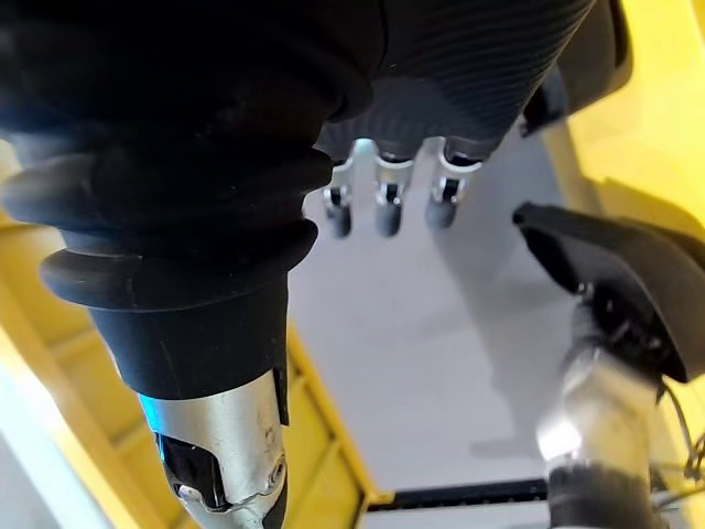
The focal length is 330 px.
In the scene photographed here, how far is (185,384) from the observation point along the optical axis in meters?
0.08

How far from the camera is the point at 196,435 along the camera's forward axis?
3.29 inches

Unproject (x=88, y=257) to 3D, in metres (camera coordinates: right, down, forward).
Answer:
(-0.045, -0.004, 0.058)

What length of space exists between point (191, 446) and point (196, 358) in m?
0.03

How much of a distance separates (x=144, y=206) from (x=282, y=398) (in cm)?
6.3

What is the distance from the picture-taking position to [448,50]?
65 mm

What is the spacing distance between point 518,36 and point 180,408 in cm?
10.9

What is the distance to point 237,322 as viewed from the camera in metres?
0.07

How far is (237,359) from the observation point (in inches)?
3.04

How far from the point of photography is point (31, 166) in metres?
0.05

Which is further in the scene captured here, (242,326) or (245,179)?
(242,326)

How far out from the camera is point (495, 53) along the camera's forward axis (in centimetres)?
6.8

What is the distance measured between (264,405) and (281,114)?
0.228ft

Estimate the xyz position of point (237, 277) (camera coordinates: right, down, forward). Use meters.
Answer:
(-0.020, 0.000, 0.061)

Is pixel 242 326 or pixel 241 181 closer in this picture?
pixel 241 181

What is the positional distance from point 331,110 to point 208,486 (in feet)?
0.31

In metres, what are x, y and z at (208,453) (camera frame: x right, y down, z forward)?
(-0.035, 0.046, 0.086)

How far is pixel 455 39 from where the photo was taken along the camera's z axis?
0.205 ft

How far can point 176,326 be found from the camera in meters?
0.07

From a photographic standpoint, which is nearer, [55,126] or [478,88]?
[55,126]
